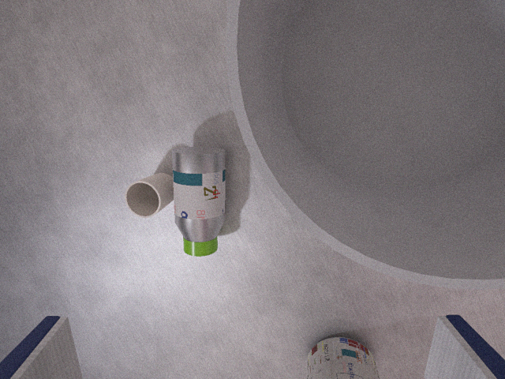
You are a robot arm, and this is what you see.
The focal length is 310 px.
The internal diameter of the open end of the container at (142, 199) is 3 cm.
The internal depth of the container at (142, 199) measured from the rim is 4 cm.
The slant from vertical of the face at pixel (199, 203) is 72°.
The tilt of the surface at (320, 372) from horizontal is 90°.
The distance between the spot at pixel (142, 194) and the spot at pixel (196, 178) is 7 cm.
